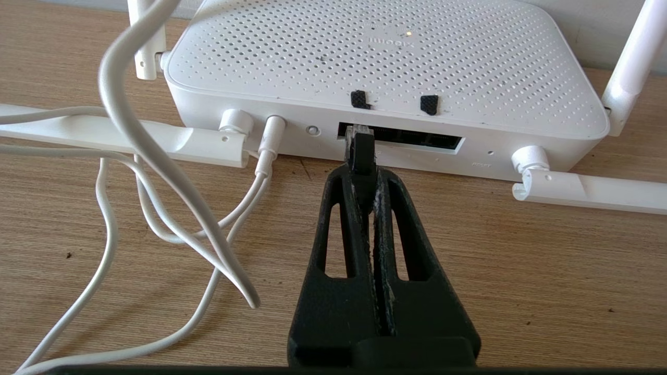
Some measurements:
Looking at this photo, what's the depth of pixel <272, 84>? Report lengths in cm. Approximately 15.2 centimetres
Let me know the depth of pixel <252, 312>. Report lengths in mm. Approximately 132 millimetres
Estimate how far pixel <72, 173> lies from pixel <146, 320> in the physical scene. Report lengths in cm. Approximately 8.6 centimetres
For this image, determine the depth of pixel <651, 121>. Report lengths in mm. Approximately 218 millimetres
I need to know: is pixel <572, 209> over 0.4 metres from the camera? No
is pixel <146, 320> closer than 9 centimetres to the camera No
